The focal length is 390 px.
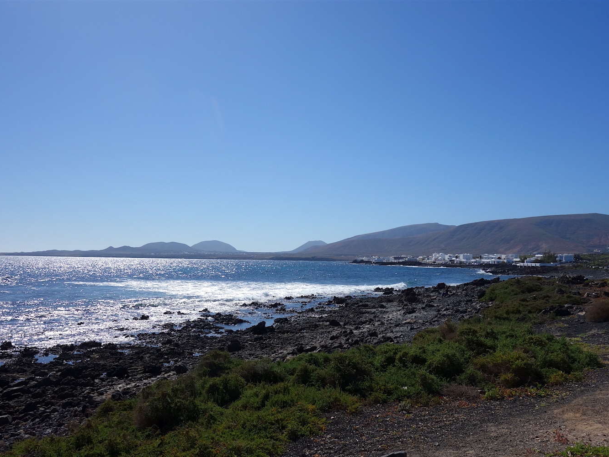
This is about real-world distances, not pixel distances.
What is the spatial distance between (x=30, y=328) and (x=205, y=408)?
25.4 m

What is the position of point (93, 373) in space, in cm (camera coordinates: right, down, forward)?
(-899, 623, 1682)

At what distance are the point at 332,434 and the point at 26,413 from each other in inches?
424

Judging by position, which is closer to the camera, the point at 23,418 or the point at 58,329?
the point at 23,418

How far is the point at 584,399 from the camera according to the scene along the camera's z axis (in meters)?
8.42

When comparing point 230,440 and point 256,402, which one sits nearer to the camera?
point 230,440

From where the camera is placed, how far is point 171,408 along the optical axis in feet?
29.7

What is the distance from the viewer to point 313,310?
123 ft

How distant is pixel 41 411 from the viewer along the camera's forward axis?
1273 cm

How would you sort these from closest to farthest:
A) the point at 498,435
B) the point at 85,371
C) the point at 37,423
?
1. the point at 498,435
2. the point at 37,423
3. the point at 85,371

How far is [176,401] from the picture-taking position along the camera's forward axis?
29.9 feet

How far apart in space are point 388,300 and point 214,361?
30982 millimetres

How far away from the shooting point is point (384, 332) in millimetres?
22808

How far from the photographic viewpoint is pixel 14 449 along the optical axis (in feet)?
29.6

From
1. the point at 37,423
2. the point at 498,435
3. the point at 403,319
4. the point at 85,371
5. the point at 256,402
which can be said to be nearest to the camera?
the point at 498,435

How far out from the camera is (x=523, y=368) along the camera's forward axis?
32.9 feet

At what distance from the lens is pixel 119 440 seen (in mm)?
7729

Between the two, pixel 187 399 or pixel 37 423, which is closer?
pixel 187 399

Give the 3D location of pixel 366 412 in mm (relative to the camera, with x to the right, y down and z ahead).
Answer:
(1434, 4246, 8789)

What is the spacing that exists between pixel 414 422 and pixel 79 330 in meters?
26.7

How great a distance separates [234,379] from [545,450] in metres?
7.57

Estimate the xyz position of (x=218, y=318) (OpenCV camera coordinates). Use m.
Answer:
(-7.35, 7.72, 33.23)

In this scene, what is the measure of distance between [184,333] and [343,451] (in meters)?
21.9
